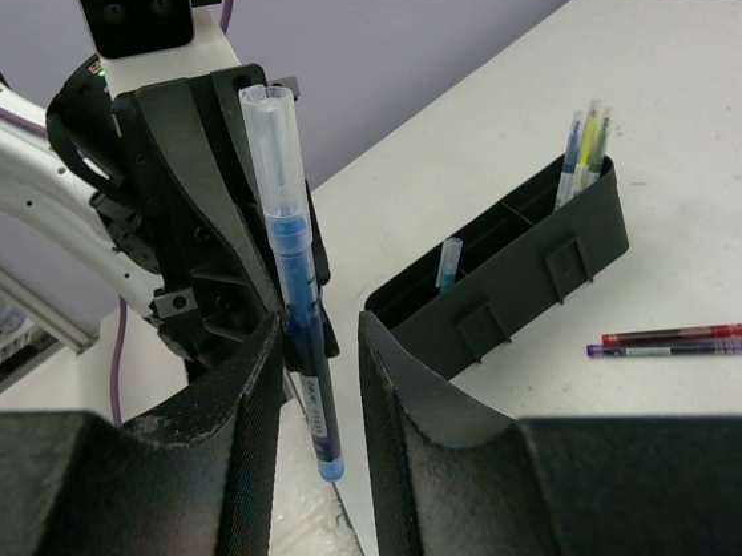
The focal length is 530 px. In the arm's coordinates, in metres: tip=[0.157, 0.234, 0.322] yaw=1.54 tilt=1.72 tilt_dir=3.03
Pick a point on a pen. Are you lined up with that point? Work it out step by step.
Pen: pixel (267, 107)
Spot straight below the gripper: (322, 307)
Offset right in the picture ~ 0.020 m (measured in the arm's xy plane; from this camera angle, the point appears left of the landing spot)
Offset up in the picture ~ 0.004 m
Picture right, in the arm's axes = (cos(yaw), sin(yaw)) = (cos(1.54), sin(1.54)) = (0.031, 1.000)
Picture up, in the arm's axes = (-sin(yaw), cos(yaw)) = (-1.000, 0.031)
Move = offset right * picture right + offset up * picture up = 0.020 * (0.031, 1.000) + 0.004 * (-1.000, 0.031) = (-0.003, 0.020) m
New position = tip + move = (0.157, 0.234) + (-0.003, 0.020) = (0.154, 0.254) m
Length of the move = sqrt((-0.003)**2 + 0.020**2) = 0.02022 m
Lined up (within 0.02 m)? 0.02022 >= 0.02, so no
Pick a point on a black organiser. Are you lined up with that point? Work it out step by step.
Black organiser: pixel (527, 256)
Spot straight below the gripper: (322, 307)
Offset right in the picture ~ 0.055 m
Offset up in the picture ~ 0.218 m
Picture right, in the arm's axes = (cos(yaw), sin(yaw)) = (cos(1.54), sin(1.54)) = (0.031, 1.000)
Picture up, in the arm's axes = (-sin(yaw), cos(yaw)) = (-1.000, 0.031)
Move = offset right * picture right + offset up * picture up = 0.055 * (0.031, 1.000) + 0.218 * (-1.000, 0.031) = (-0.216, 0.062) m
New position = tip + move = (0.157, 0.234) + (-0.216, 0.062) = (-0.059, 0.296) m
Length of the move = sqrt((-0.216)**2 + 0.062**2) = 0.225 m
Lined up (within 0.02 m)? 0.225 >= 0.02, so no
